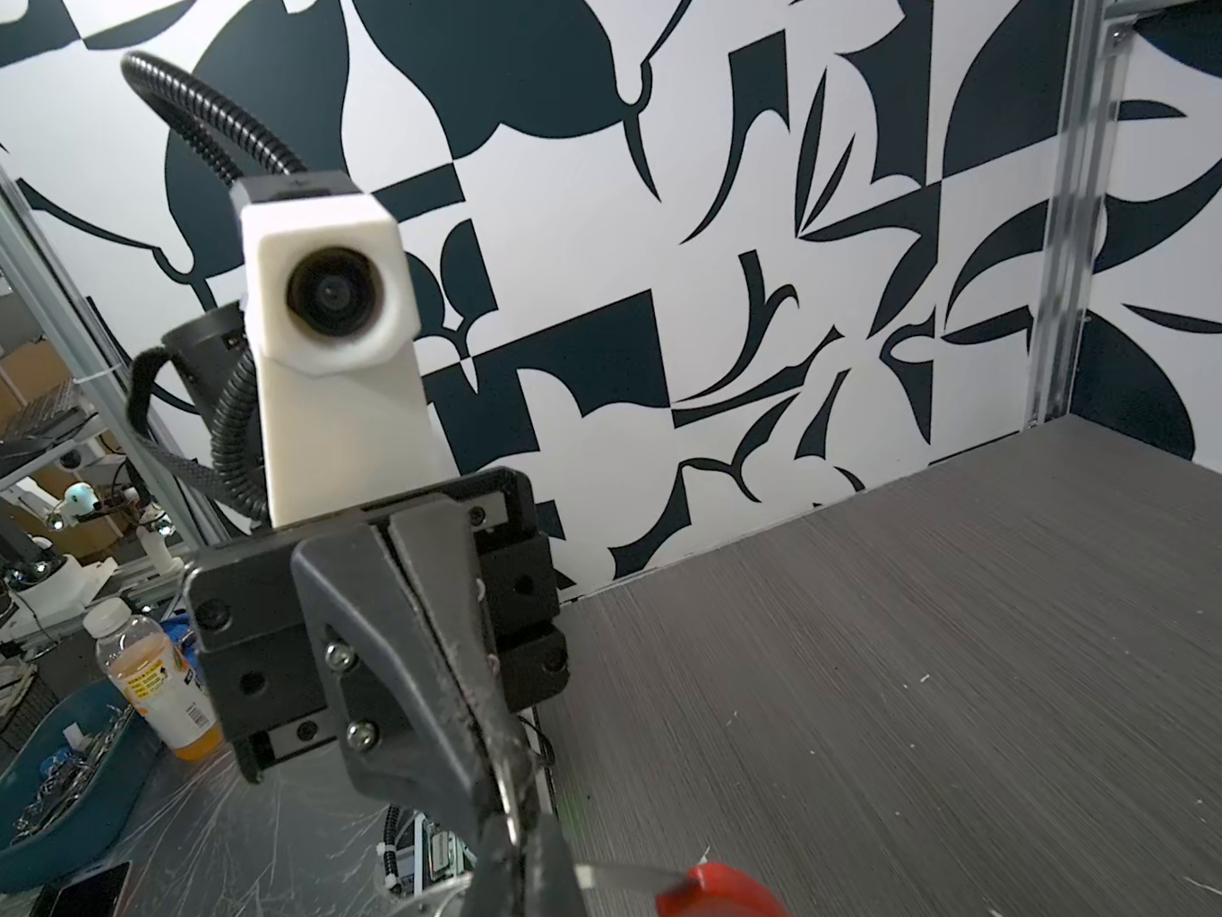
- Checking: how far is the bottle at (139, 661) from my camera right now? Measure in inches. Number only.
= 25.4
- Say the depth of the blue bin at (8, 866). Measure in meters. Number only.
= 0.582
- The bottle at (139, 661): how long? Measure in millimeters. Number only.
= 201
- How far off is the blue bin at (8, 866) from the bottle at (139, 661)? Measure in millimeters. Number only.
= 203
